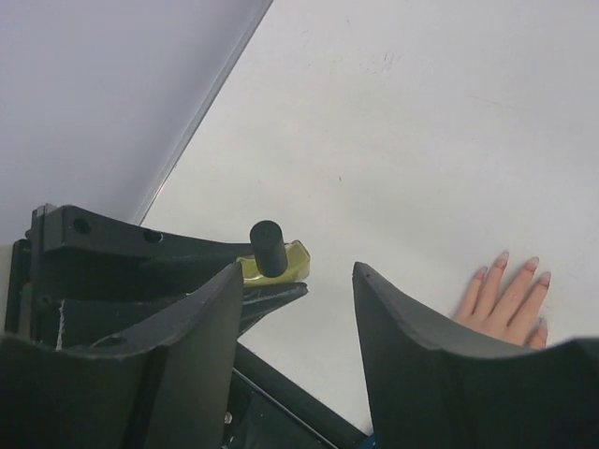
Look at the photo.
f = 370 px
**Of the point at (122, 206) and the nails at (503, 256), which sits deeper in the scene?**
The point at (122, 206) is further.

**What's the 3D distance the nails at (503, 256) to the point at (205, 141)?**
19.3 inches or so.

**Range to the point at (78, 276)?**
It's roughly 6.3 inches from the lens.

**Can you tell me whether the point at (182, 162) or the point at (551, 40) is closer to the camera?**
The point at (551, 40) sits closer.

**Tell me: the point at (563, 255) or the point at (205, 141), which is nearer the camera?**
The closer one is the point at (563, 255).

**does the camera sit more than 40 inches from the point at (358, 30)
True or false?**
False

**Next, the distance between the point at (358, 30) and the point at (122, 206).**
My estimate is 20.0 inches.

